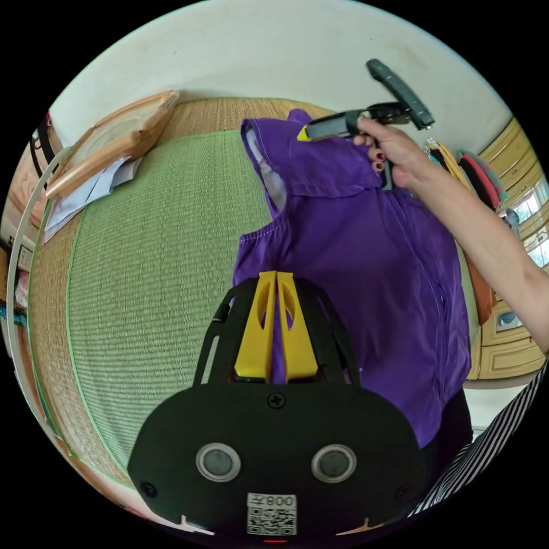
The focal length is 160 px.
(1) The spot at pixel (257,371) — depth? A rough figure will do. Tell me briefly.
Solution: Estimated at 6 cm.
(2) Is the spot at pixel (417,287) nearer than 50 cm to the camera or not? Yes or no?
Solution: yes
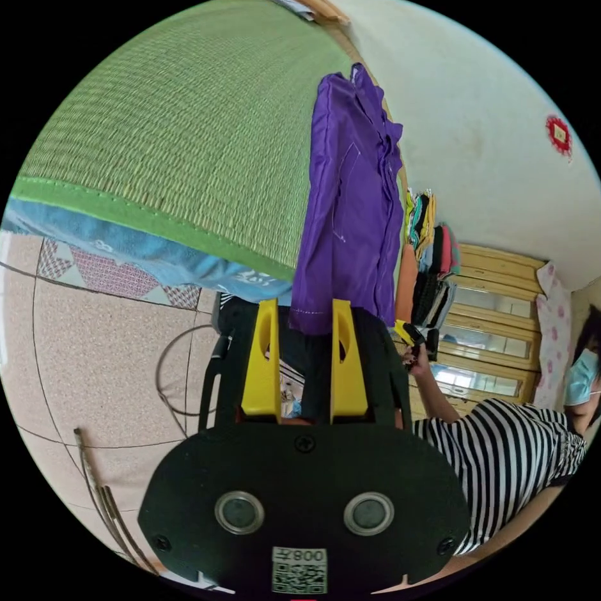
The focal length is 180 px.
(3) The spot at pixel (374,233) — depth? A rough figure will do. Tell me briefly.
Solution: Estimated at 33 cm.
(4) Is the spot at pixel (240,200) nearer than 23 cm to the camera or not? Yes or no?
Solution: yes
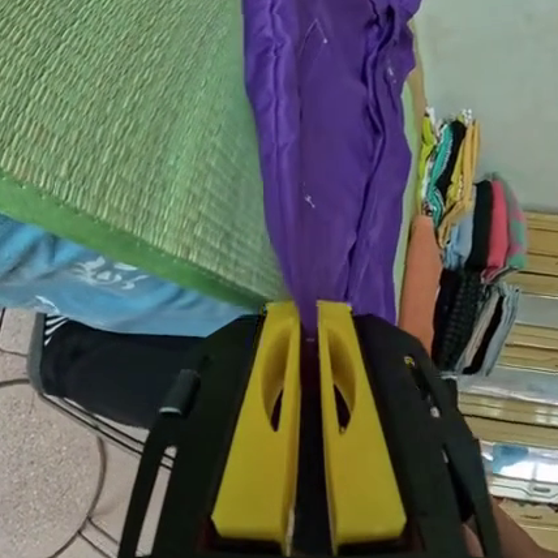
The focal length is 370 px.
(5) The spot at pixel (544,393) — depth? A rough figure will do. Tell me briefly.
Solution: Estimated at 148 cm.
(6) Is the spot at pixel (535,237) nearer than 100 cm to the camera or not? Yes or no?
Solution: no
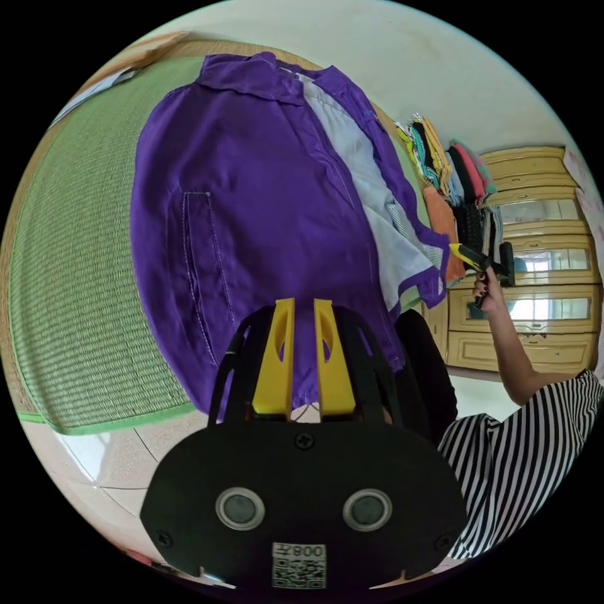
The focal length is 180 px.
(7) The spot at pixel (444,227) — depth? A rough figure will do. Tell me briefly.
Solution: Estimated at 60 cm.
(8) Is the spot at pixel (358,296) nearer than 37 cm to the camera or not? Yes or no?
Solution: yes
